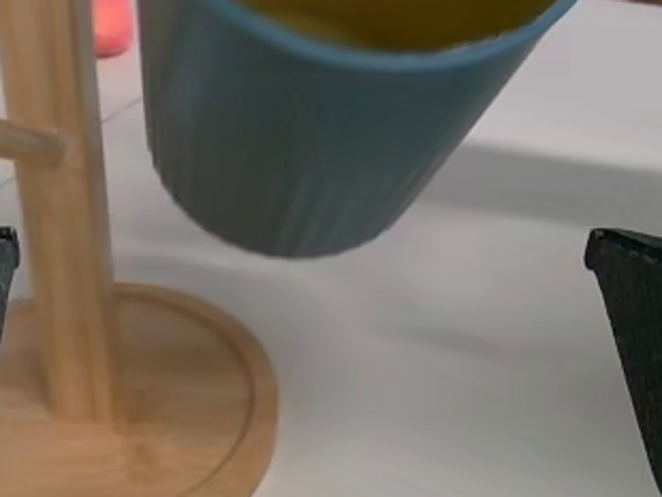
**Question:** Ranking the spot at pixel 65,329 and the spot at pixel 161,316 by distance from the camera, which comes out farther?
**Answer:** the spot at pixel 161,316

**Question:** does the camera sit more than 17 centimeters from the spot at pixel 635,257
**Answer:** no

**Question:** Which has the larger distance to the camera, the spot at pixel 54,5 or the spot at pixel 306,50?
**Answer:** the spot at pixel 54,5

**Question:** At what distance from the camera does the spot at pixel 77,478 appear? No need to be exact.
**Answer:** 25 centimeters

**Question:** Estimate depth: the spot at pixel 359,348. No need to be exact.
**Answer:** 32 centimeters

**Question:** Report the point-to-point distance between the spot at pixel 635,257 and the spot at pixel 359,348. No need to be exact.
**Answer:** 23 centimeters

